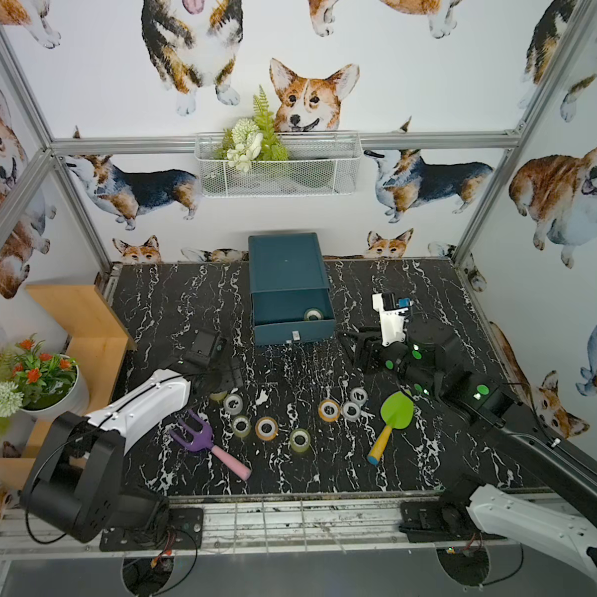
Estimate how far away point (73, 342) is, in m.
0.977
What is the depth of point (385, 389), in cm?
95.4
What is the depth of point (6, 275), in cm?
78.3
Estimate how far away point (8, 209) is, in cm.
76.6
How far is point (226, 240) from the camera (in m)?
1.215
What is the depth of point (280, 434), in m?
0.876
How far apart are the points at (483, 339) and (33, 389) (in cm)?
112.8
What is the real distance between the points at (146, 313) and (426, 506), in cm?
86.6
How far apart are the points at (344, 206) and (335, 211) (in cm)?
3.2
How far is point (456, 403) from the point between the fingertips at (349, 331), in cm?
25.0
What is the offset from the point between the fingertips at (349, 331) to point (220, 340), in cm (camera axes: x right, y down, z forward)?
-25.5, 1.9, 0.1
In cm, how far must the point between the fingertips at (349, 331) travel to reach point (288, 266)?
26.2
